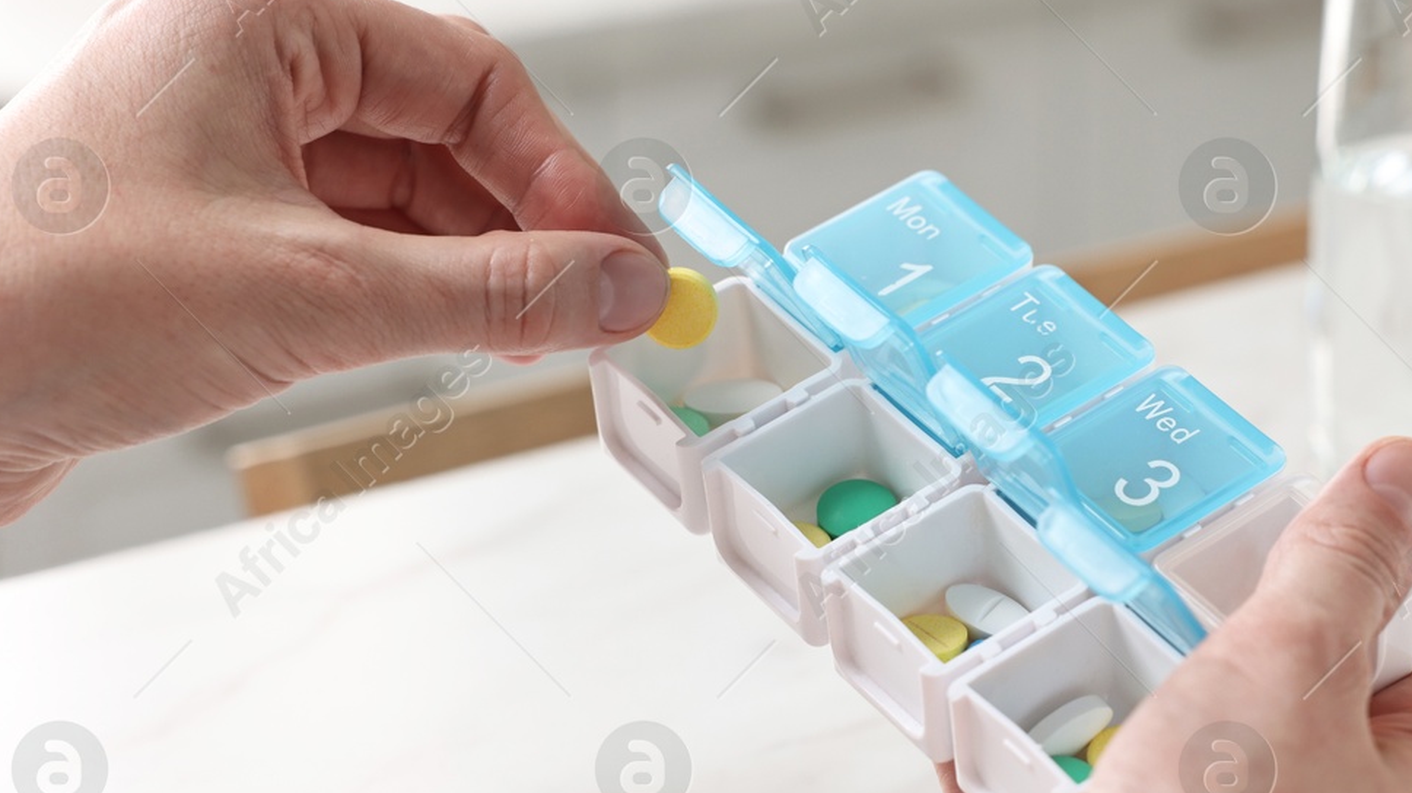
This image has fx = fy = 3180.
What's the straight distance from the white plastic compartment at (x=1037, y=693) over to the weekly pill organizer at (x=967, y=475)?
Approximately 4.1cm.
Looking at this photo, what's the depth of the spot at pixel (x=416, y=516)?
Approximately 61.0cm.
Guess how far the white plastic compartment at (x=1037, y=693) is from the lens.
Somewhere near 45.4cm.
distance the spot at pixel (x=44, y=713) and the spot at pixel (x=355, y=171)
It comes to 11.0cm.
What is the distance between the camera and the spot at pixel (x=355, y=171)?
Approximately 56.7cm.
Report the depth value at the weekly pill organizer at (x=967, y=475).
Approximately 48.0cm.
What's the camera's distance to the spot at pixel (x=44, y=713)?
It's 53.9cm away.
